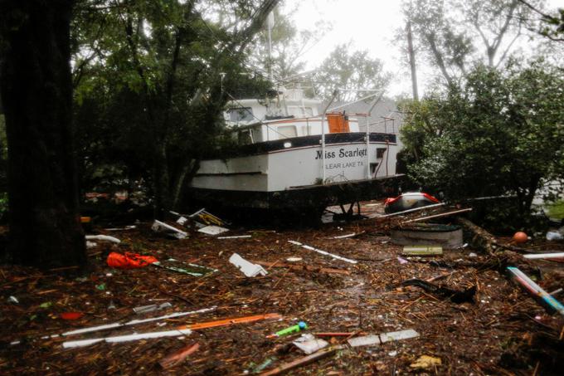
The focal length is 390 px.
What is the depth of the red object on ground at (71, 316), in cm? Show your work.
Edges: (60, 315), (82, 315)
True span ≈ 19.6 cm
Span in the image = 82 − 60 = 22 px
Depth = focal length × true span / span in the image = 390 × 19.6 / 22 = 347.5 cm
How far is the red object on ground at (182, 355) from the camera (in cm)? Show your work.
Edges: (160, 366), (200, 346)
True span ≈ 31.1 cm
Span in the image = √((200 − 160)² + (366 − 346)²) = 45 px
Depth = focal length × true span / span in the image = 390 × 31.1 / 45 = 269.5 cm
